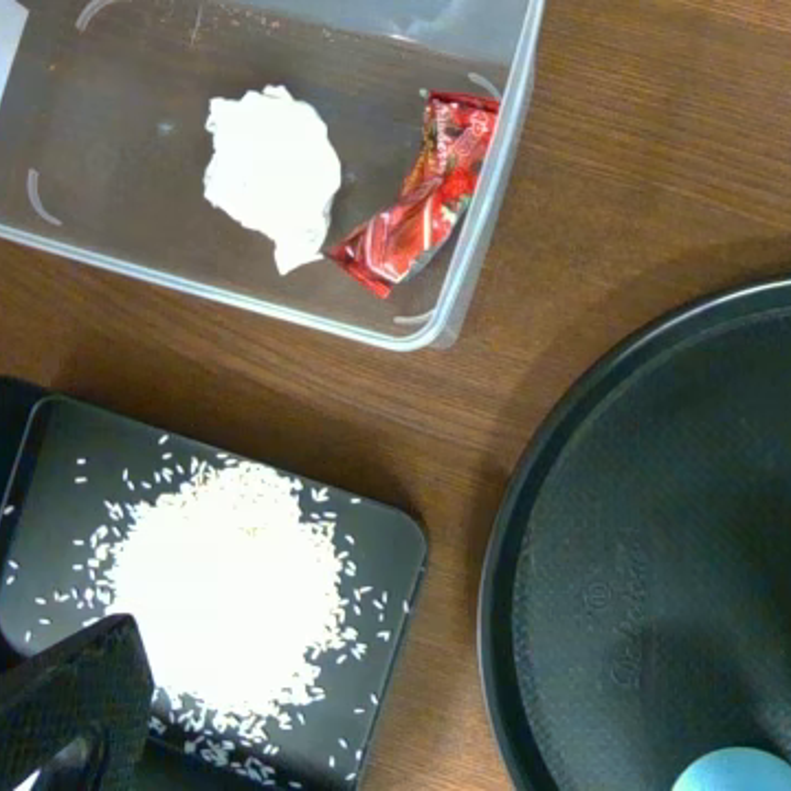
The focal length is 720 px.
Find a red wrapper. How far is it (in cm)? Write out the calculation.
Position in the image: (394, 242)
Edges: (362, 282), (485, 96)
Apparent span = √((485 − 362)² + (282 − 96)²) = 223 px
Actual span ≈ 11.7 cm
Distance from the camera = focal length × actual span ÷ apparent span = 720 × 11.7 ÷ 223 = 37.8 cm
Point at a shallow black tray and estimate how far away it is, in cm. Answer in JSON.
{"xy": [789, 462], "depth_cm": 37.1}
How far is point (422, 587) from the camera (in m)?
0.392
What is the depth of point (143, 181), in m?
0.427
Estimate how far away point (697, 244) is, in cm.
38.8
